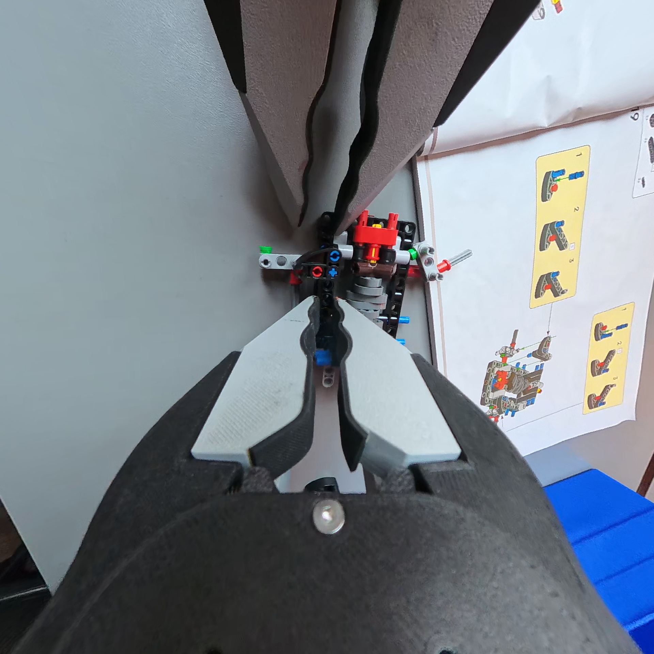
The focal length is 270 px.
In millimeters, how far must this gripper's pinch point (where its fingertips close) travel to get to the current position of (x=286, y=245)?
40

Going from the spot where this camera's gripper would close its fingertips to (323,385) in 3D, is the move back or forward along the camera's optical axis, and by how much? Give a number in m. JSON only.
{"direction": "forward", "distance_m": 0.039}

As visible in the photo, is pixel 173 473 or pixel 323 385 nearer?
pixel 173 473

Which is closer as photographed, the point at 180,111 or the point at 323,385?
the point at 180,111

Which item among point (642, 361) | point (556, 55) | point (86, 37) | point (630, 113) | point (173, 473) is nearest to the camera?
point (173, 473)

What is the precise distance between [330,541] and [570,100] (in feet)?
0.774

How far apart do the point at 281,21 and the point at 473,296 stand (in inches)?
6.87

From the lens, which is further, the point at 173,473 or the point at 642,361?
the point at 642,361

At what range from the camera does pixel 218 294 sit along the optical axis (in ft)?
0.521

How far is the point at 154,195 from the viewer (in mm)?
138

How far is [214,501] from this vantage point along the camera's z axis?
52 mm

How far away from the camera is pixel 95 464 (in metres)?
0.174

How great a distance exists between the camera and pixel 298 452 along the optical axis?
7.3 cm

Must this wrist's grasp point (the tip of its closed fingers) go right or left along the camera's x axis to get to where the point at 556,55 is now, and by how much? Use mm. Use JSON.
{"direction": "right", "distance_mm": 122}

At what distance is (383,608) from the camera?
0.040 meters

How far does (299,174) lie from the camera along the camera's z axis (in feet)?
0.362

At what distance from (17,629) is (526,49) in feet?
1.708

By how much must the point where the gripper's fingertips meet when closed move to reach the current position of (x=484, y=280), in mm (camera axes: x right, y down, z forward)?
(109, -18, 36)

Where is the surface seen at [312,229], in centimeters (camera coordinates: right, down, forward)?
(-0.8, -5.6, 15.9)

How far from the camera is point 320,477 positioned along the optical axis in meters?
0.217

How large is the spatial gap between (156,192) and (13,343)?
11.0 centimetres

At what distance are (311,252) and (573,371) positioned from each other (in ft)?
0.829

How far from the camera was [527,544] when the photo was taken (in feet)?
0.163

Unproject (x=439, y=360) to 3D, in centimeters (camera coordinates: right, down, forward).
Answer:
(8.3, 2.5, 20.1)

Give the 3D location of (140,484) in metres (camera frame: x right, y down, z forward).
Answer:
(-0.039, 0.033, 0.058)

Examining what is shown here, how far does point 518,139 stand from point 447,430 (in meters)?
0.186

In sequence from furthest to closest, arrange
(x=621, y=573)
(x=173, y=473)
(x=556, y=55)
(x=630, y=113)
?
(x=621, y=573) > (x=630, y=113) > (x=556, y=55) > (x=173, y=473)
